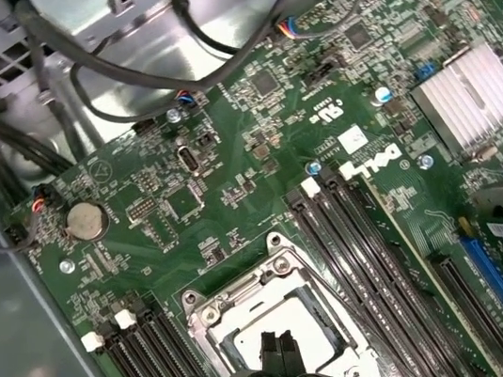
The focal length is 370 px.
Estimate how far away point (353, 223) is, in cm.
19.8
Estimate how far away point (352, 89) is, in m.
0.204
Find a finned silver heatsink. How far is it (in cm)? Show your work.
Location: (472, 96)
Edges: (447, 66), (494, 132)
Apparent span = √((494 − 447)² + (132 − 66)²) = 81 px
Physical span ≈ 4.3 cm
Depth = focal length × physical span / apparent span = 370 × 4.3 / 81 = 19.6 cm
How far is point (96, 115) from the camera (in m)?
0.217
